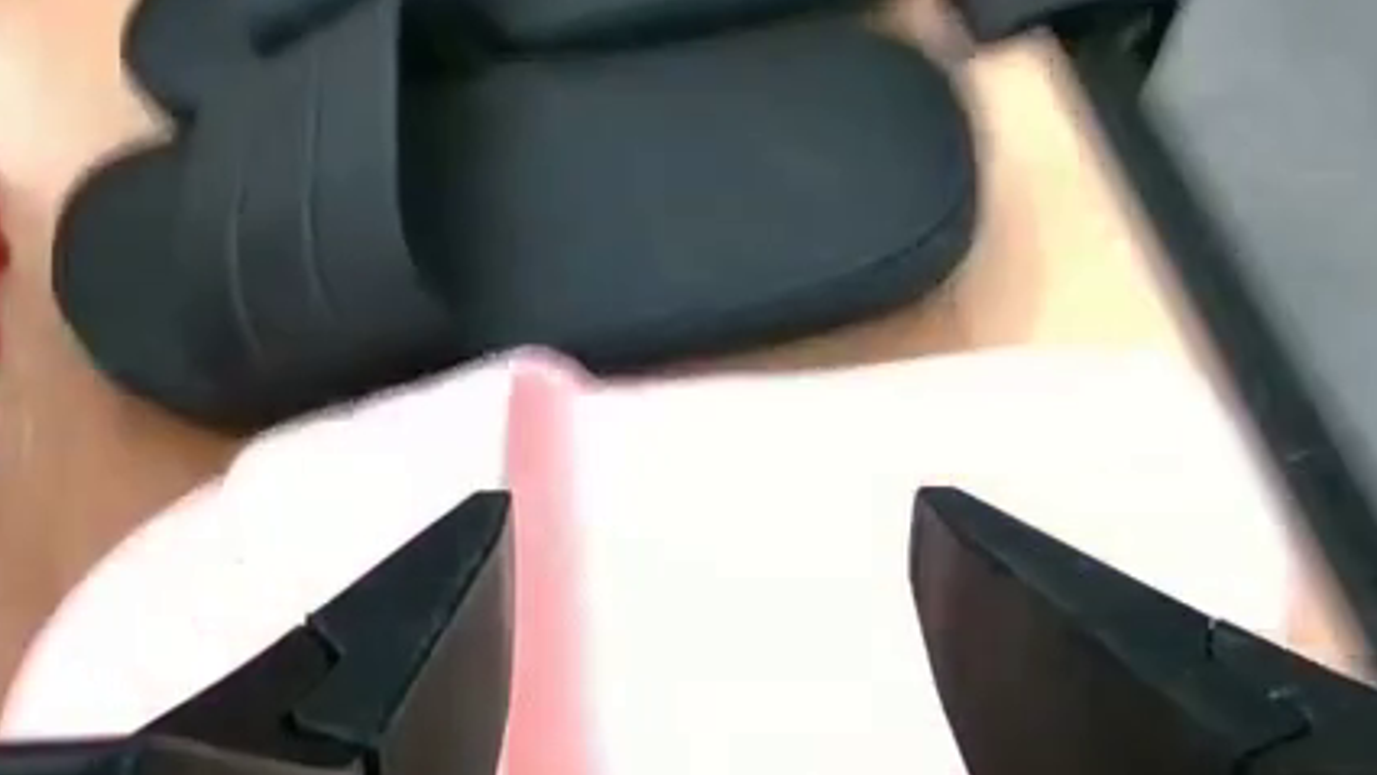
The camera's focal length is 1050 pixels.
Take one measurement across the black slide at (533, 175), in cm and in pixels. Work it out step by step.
True size ≈ 25.1 cm
Opposite edges: (56, 249), (959, 111)
Apparent size = √((959 − 56)² + (249 − 111)²) = 913 px
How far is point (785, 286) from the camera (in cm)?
23.5
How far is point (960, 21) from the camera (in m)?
0.29
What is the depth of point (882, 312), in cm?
24.6
